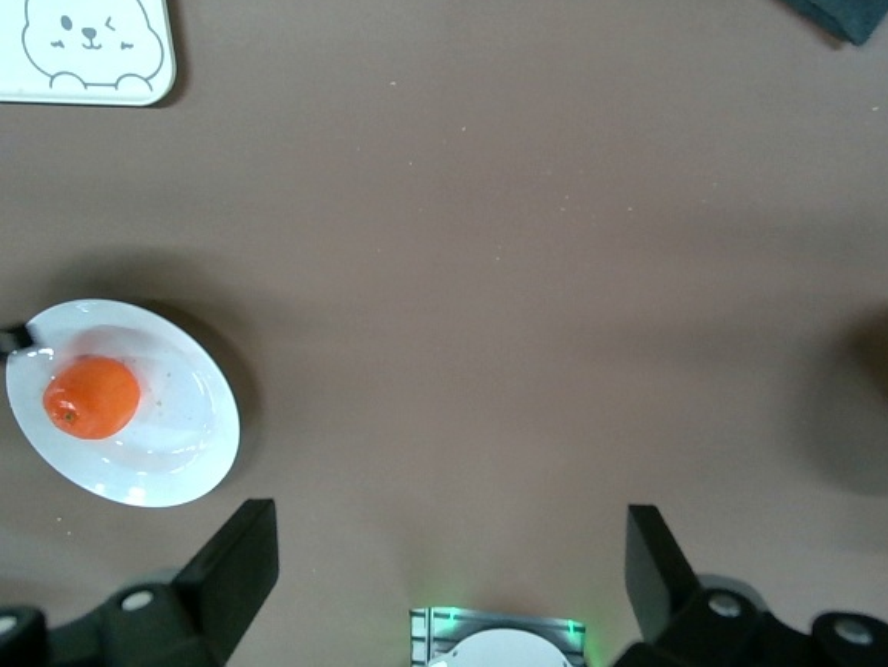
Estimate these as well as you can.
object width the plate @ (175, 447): 217 mm
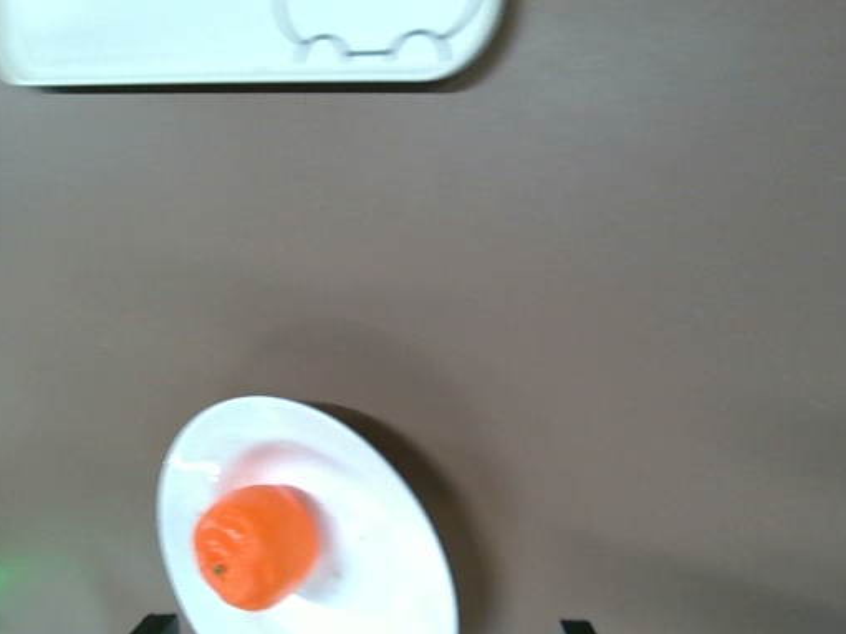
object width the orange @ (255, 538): 72 mm
